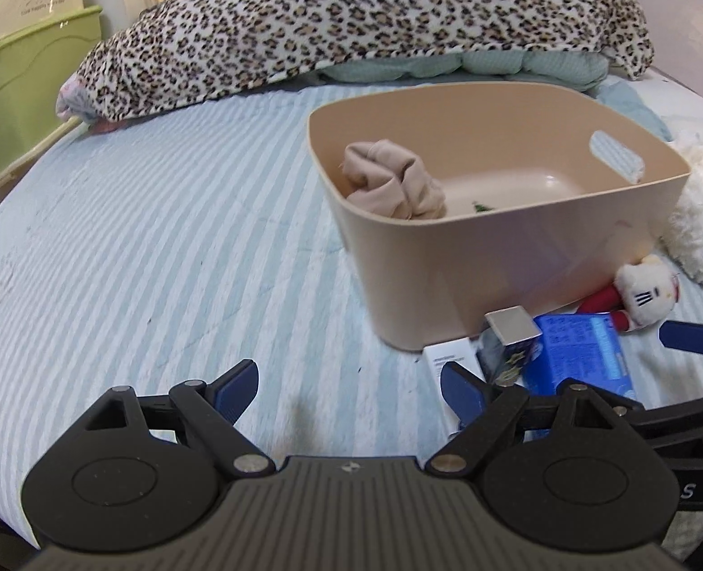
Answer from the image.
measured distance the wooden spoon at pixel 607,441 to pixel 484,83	No wooden spoon in this image
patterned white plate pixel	No patterned white plate visible
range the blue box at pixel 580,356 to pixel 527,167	0.262 metres
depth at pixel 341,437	0.185 metres
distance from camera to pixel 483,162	0.331 metres
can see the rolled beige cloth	True
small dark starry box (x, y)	513,347
